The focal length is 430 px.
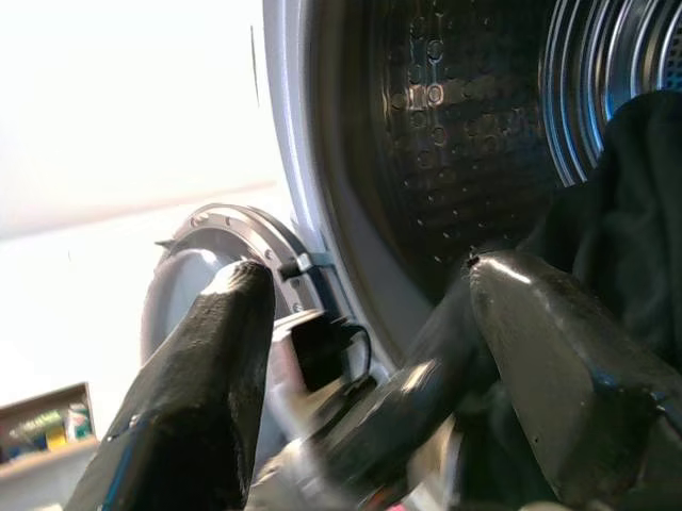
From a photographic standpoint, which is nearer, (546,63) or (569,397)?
(569,397)

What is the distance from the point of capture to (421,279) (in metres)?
0.49

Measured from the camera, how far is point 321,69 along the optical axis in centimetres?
38.2

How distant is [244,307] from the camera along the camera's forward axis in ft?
0.25

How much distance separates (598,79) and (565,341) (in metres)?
0.66

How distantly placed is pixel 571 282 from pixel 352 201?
1.242 feet

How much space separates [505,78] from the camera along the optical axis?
598mm

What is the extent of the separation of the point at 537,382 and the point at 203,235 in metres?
0.49

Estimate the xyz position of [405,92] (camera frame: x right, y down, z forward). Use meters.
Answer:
(0.078, -0.198, 0.535)

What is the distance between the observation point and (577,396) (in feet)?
0.20

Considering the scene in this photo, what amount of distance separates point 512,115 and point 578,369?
0.62 metres

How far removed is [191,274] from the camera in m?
0.54

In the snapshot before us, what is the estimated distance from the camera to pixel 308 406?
227mm

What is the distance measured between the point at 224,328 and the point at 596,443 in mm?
57

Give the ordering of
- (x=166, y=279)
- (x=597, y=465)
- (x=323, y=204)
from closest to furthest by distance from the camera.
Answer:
(x=597, y=465), (x=323, y=204), (x=166, y=279)

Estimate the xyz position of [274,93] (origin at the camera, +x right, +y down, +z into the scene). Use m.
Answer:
(-0.062, -0.142, 0.385)

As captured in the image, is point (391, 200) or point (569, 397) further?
point (391, 200)

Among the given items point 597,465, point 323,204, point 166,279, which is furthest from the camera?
point 166,279

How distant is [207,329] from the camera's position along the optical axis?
0.07m

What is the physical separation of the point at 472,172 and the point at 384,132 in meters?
0.15

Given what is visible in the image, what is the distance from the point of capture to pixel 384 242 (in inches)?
18.80

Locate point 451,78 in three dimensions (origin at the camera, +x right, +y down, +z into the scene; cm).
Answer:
(14.4, -23.0, 57.0)

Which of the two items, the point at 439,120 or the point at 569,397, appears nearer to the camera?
the point at 569,397
